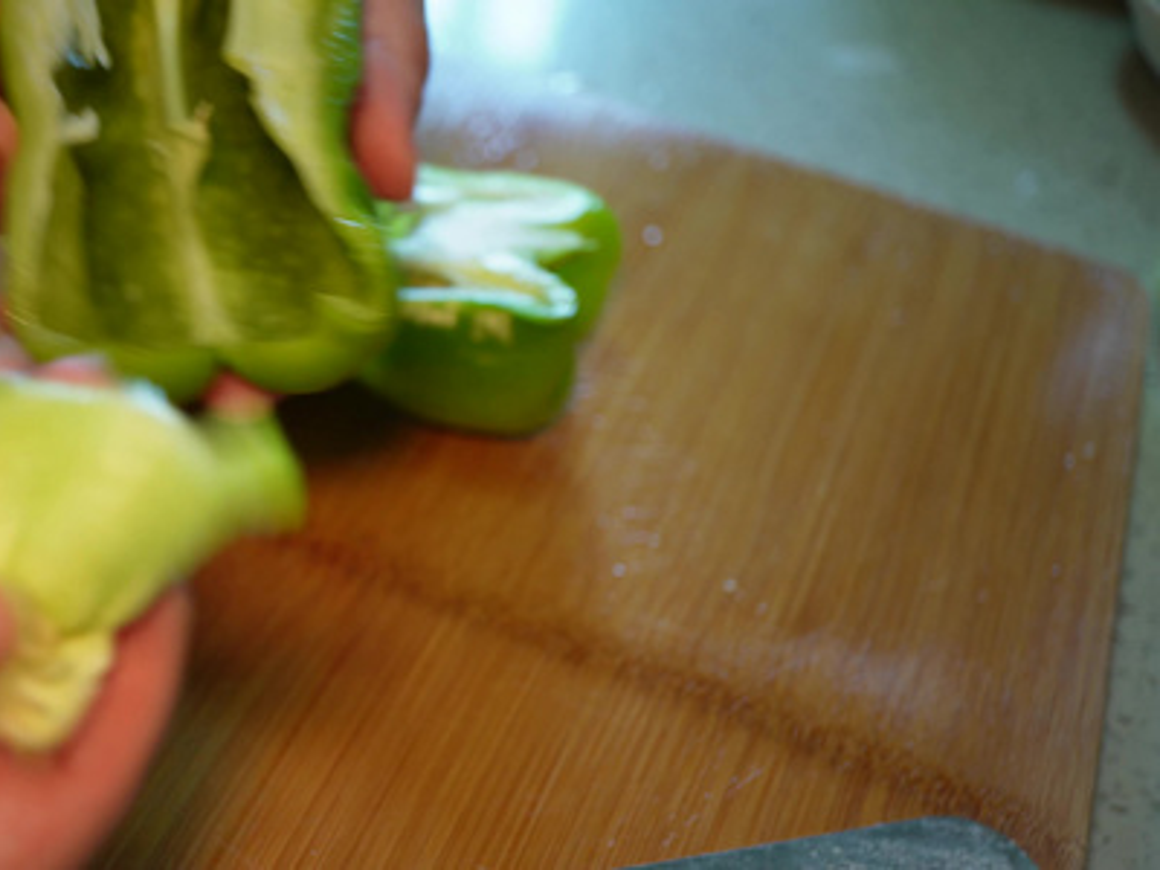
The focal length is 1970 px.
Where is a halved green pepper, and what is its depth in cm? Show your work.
Location: (494, 297)
Opposite edges: (448, 424), (537, 178)
Size in the image = √((537 − 448)² + (424 − 178)²) = 262 px
True size ≈ 6.0 cm
Depth = focal length × true size ÷ size in the image = 1970 × 6.0 ÷ 262 = 45.1 cm
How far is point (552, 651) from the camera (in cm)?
41.7
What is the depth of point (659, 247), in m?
0.521
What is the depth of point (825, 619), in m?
0.428
